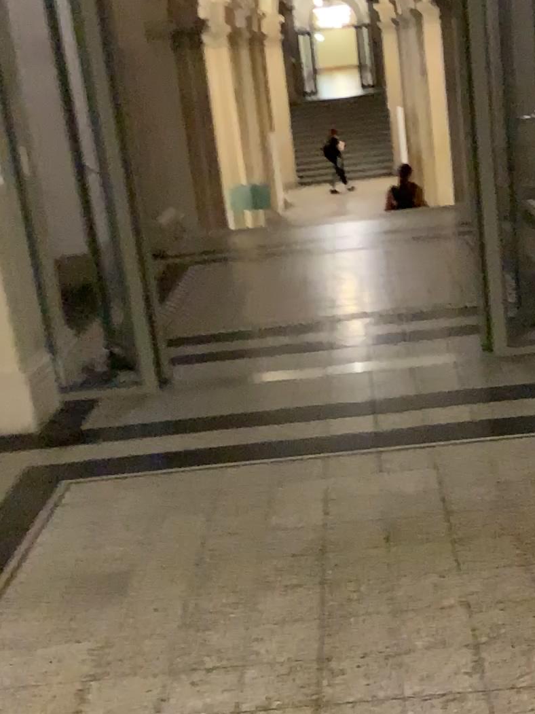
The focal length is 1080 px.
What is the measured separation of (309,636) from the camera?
2.94 meters

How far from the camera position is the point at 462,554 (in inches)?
129

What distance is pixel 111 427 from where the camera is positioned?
4.83 metres

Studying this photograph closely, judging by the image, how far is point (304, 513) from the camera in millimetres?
3747

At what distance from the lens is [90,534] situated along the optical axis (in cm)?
379

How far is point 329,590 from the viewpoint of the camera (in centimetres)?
318

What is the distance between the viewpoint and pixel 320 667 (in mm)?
2788

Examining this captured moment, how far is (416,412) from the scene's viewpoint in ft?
14.8
